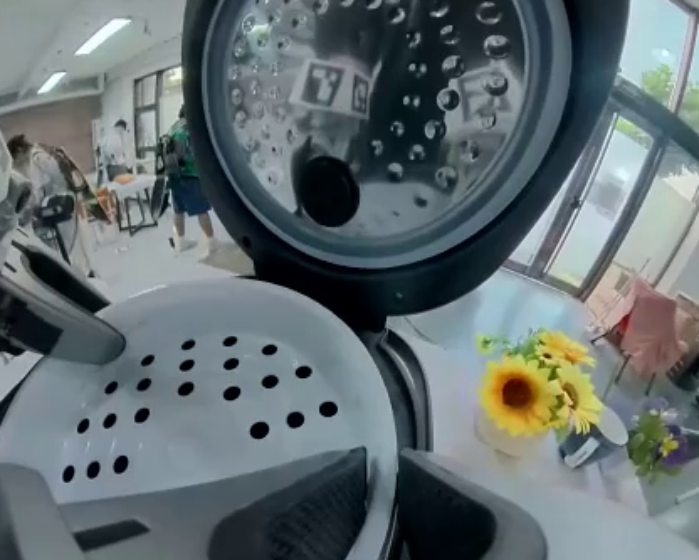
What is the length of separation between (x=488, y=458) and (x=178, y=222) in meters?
3.212

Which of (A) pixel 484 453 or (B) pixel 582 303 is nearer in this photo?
(A) pixel 484 453

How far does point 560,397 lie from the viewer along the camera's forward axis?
7.59 inches

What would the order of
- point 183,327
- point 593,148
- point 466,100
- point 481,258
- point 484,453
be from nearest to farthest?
point 466,100
point 481,258
point 183,327
point 484,453
point 593,148

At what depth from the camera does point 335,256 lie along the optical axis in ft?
0.593

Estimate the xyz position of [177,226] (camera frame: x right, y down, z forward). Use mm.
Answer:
(-1876, -635, 2599)

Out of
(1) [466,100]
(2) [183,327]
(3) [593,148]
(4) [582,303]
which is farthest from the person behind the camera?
(4) [582,303]

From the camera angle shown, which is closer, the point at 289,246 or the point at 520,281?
the point at 289,246

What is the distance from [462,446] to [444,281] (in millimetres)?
267

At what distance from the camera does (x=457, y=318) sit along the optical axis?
1.878 metres

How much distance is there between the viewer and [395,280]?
160 millimetres

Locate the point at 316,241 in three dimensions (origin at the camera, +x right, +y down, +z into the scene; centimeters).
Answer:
(-2.4, -2.8, 18.7)

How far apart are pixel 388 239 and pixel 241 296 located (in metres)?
0.111

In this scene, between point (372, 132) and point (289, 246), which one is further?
point (289, 246)

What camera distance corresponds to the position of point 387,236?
15.8 cm

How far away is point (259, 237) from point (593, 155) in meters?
3.575

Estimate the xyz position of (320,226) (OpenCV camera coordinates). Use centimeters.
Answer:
(-2.1, -3.8, 18.4)

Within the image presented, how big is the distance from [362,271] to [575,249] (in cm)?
362.2

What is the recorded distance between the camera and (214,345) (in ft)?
0.589

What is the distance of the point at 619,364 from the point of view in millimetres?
1556

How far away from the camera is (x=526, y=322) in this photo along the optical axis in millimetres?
1994

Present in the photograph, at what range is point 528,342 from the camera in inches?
10.43

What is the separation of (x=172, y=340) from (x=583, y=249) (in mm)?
3791
